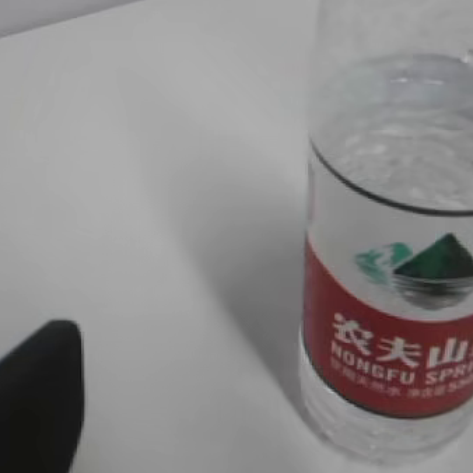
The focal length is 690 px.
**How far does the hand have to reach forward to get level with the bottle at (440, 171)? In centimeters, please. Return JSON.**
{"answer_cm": 3.6}

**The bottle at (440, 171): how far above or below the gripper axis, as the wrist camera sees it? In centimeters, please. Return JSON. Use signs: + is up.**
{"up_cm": 2.1}

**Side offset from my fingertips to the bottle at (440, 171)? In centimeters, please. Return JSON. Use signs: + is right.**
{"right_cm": 3.2}

